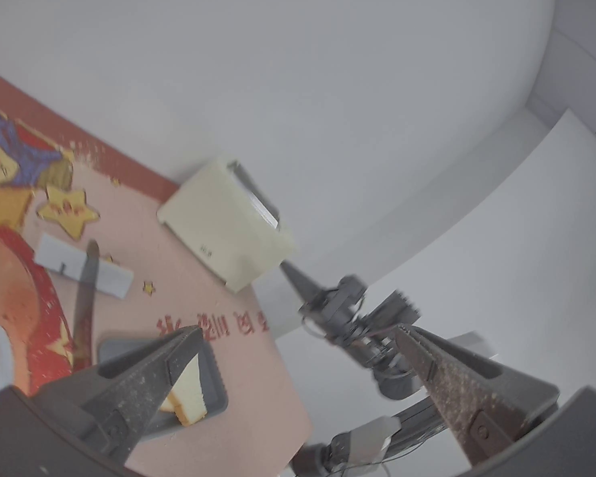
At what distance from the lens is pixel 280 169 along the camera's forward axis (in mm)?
518

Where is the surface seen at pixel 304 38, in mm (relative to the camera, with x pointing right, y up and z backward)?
(15, 392, -307)

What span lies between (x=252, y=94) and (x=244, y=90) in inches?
0.74

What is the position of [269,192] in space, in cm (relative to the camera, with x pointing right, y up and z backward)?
(-7.7, 12.5, -55.7)

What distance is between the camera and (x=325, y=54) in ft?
1.142

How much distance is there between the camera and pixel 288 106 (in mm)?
407

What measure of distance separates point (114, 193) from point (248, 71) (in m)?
0.354

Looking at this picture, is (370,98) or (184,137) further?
(370,98)

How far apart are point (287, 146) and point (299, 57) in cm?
20.4

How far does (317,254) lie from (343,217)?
0.205 meters

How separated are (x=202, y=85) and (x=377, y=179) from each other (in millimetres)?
652

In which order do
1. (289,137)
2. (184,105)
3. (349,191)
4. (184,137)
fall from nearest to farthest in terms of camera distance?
1. (184,105)
2. (184,137)
3. (289,137)
4. (349,191)

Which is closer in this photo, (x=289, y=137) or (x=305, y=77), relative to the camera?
(x=305, y=77)

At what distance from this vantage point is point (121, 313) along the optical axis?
22.7 centimetres

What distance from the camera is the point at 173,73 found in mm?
259

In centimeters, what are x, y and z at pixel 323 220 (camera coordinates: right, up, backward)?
(9.4, 6.5, -76.6)

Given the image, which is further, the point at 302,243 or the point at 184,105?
the point at 302,243

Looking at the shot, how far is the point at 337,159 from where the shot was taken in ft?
1.919

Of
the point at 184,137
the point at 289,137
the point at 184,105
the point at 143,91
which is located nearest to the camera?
the point at 143,91

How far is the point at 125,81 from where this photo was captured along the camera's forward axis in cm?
22.5

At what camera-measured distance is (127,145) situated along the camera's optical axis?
299 millimetres

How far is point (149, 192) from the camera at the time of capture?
0.395 meters

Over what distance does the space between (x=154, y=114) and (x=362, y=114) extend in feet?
1.639
